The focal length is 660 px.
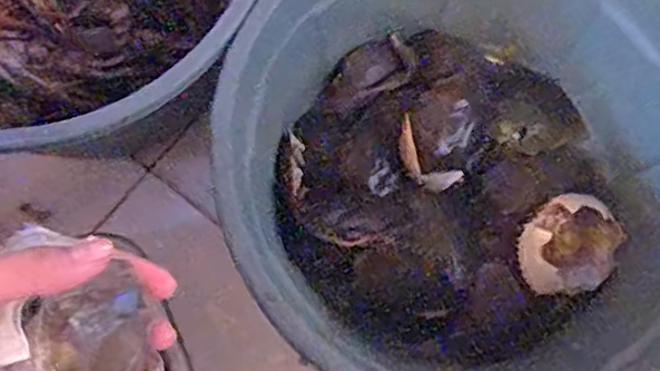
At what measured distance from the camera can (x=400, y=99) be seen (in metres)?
0.71

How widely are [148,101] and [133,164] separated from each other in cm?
19.6

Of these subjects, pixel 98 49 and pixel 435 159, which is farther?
pixel 435 159

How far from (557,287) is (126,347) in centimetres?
44.0

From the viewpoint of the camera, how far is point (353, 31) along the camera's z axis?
670 mm

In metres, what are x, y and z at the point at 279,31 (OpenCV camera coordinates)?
(-0.045, -0.139, 0.583)

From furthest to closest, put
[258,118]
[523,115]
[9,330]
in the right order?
[523,115] → [258,118] → [9,330]

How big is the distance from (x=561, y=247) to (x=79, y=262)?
49.7 centimetres

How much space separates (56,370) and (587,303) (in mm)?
498

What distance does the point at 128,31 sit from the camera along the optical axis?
0.62 m

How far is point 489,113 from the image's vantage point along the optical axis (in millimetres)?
704

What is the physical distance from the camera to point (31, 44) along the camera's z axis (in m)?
0.59

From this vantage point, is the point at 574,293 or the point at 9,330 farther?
the point at 574,293

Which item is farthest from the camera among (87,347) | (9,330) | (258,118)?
(258,118)

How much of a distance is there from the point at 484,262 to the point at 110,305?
417 mm

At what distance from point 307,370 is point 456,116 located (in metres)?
0.29

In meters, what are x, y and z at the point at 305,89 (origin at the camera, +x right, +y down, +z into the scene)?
(-0.025, -0.100, 0.677)

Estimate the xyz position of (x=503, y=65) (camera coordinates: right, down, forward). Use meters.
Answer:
(0.191, -0.134, 0.722)

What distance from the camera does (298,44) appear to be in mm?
617

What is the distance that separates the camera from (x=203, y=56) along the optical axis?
1.773 feet

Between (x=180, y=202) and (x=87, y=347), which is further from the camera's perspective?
(x=180, y=202)

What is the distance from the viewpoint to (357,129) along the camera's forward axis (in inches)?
27.45

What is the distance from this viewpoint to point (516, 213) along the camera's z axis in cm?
68.3
